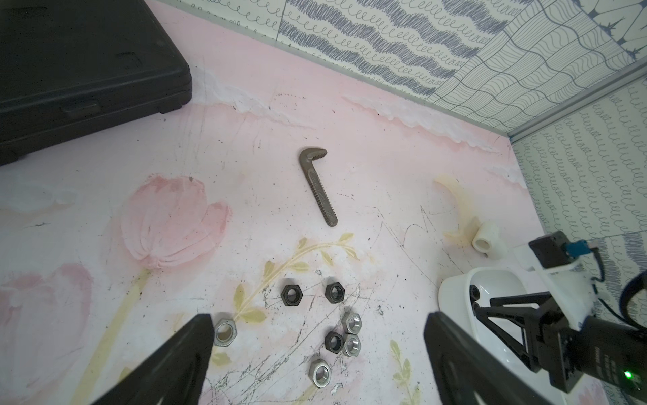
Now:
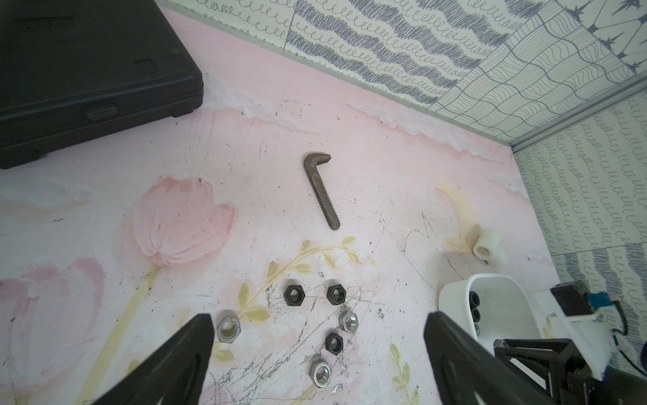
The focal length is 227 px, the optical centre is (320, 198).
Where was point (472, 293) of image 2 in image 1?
[472, 286]
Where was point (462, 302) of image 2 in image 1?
[462, 297]
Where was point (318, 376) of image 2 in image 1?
[318, 376]
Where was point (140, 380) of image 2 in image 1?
on the gripper
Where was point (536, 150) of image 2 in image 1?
[535, 140]
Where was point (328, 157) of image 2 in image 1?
[324, 152]
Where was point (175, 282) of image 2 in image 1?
[167, 286]
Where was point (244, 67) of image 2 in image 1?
[234, 59]
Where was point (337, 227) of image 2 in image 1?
[334, 223]
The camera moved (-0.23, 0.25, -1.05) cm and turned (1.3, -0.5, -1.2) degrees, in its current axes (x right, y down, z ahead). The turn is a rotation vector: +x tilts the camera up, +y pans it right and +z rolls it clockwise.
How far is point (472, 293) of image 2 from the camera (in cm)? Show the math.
In image 1: (472, 286)
Lens distortion: small
With the camera's turn undone = (472, 286) rotated by (-1.3, 0.5, 1.2) degrees = (474, 296)
Parallax in y = 296 - 293 = 3 px, too small to triangulate
Depth by eye ≈ 44.7 cm
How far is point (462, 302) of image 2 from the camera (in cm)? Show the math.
In image 1: (462, 297)
Lens distortion: small
With the camera's turn undone = (462, 297) rotated by (-1.3, 0.5, 1.2) degrees = (464, 307)
Parallax in y = 307 - 302 = 5 px, too small to triangulate
Depth by eye ≈ 38.3 cm
